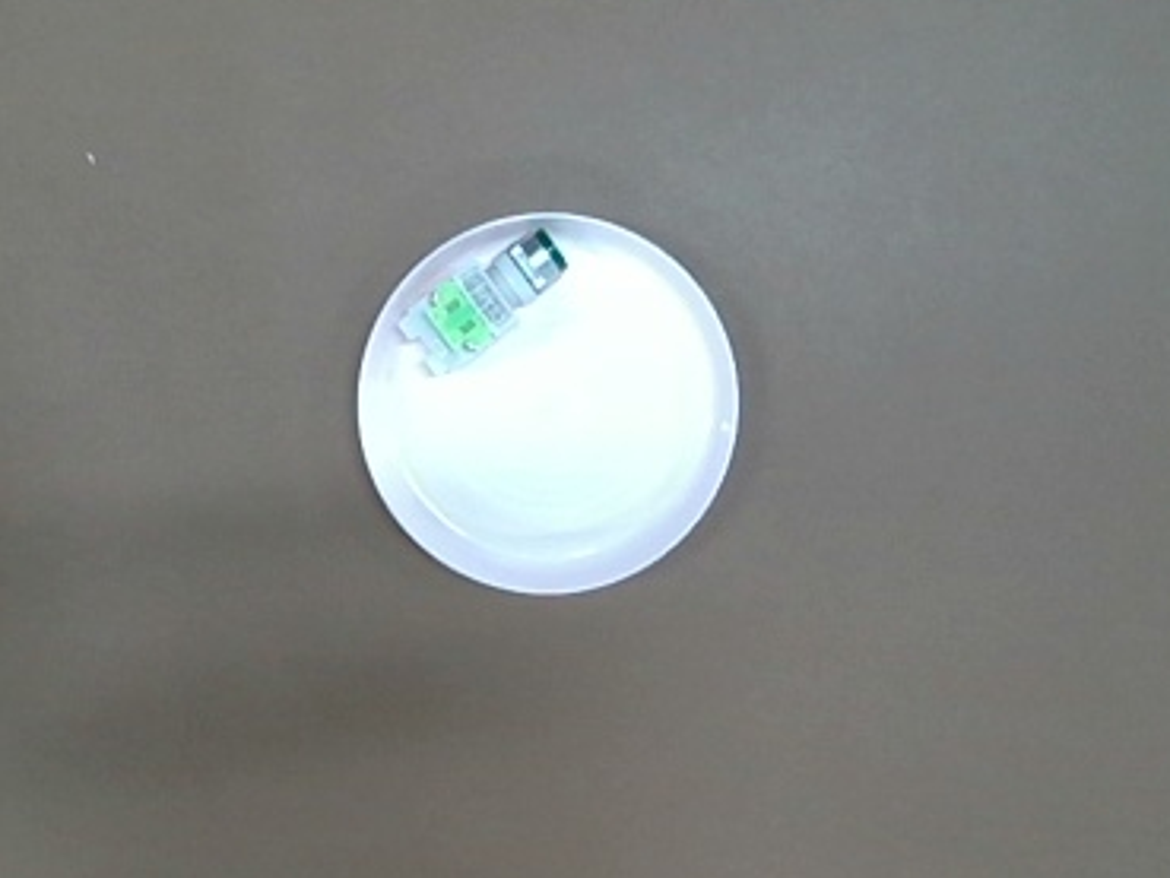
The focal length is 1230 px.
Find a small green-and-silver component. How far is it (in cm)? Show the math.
Pixel: (461, 318)
Edges: (423, 348), (553, 247)
Apparent size = sqrt((553 - 423)**2 + (348 - 247)**2) = 165 px
Physical size ~ 7.8 cm
Depth = focal length * physical size / apparent size = 1230 * 7.8 / 165 = 58.1 cm
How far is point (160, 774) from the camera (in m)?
0.65
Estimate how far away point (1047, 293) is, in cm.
59.3
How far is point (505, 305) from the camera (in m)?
0.58
